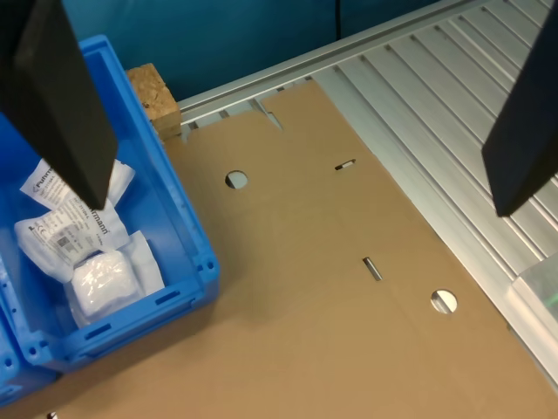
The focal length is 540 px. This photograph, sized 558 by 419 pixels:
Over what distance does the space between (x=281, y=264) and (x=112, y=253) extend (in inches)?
6.33

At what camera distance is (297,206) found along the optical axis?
574 mm

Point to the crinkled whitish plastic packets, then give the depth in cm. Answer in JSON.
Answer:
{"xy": [84, 244], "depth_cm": 48.4}

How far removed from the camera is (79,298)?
0.473 meters

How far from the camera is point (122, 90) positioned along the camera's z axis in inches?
19.24

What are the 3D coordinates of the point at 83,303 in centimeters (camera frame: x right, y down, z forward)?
(-17.2, 8.3, 47.2)

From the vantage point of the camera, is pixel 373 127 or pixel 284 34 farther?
pixel 284 34

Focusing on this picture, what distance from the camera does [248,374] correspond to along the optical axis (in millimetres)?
478

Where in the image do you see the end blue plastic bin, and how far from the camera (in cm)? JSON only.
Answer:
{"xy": [188, 241], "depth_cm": 45.4}

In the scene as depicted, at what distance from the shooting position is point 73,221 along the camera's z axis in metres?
0.468

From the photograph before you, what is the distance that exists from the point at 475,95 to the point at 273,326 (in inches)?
15.09

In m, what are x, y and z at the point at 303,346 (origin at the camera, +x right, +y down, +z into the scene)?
(0.021, 0.126, 0.492)

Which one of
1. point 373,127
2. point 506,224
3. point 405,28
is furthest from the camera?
point 405,28

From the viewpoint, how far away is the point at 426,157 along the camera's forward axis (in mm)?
612

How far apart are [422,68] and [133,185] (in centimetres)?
38.9

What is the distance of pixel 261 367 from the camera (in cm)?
48.2

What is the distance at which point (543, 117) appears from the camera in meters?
0.095

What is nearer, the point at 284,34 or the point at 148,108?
the point at 148,108

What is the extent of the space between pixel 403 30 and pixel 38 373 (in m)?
0.594
